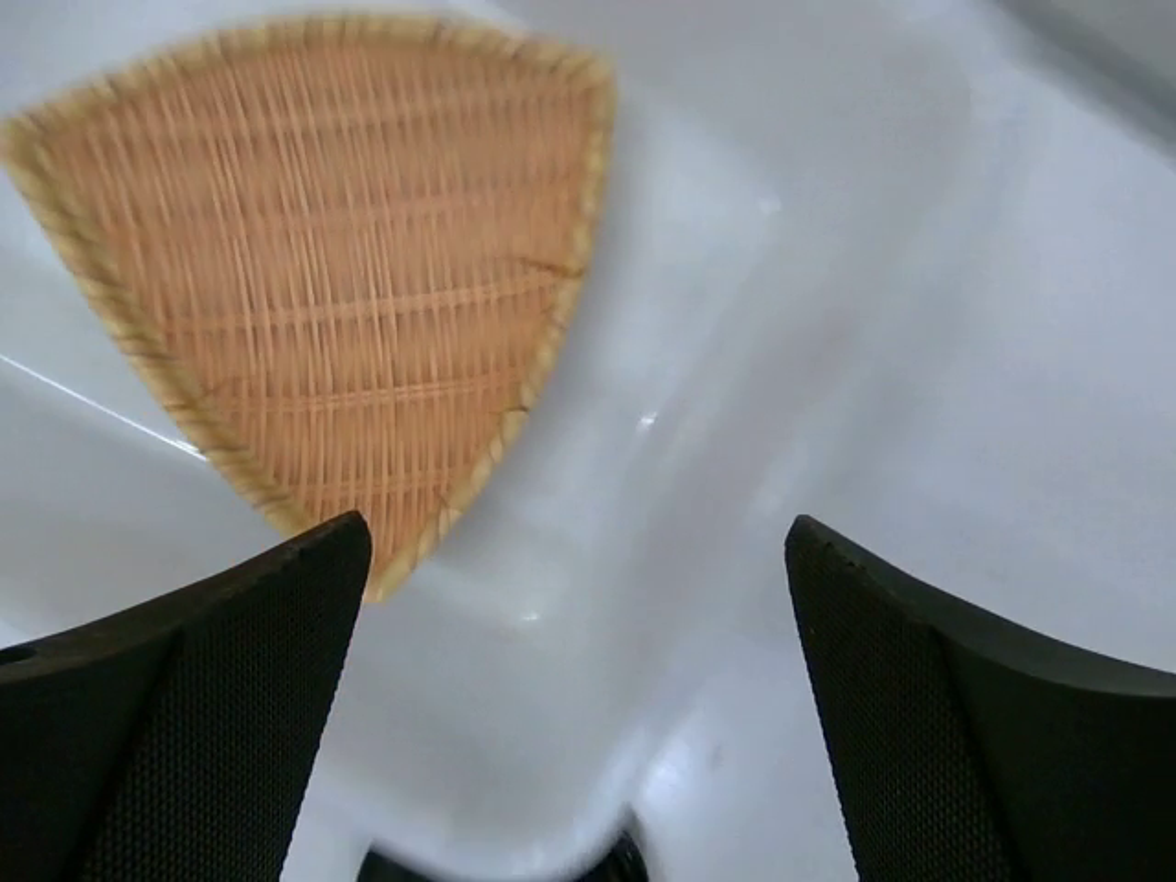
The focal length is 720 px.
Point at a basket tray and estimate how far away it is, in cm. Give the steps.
Location: (324, 221)
Edges: (156, 395), (548, 44)
Span in pixels = sqrt((548 - 156)^2 + (395 - 44)^2) = 526 px
Actual span: about 20.5 cm
Distance from the camera = focal length * actual span / span in pixels = 720 * 20.5 / 526 = 28.1 cm
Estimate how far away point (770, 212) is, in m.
0.313
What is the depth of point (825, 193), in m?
0.307
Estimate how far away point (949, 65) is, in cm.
31.1
